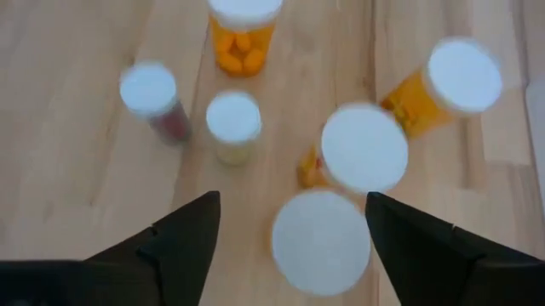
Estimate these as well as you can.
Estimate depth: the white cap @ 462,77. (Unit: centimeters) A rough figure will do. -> 15cm
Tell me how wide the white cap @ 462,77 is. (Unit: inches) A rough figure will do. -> 2in
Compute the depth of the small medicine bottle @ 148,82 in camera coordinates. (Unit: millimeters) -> 136mm
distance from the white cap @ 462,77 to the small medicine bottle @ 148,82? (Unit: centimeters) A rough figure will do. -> 17cm
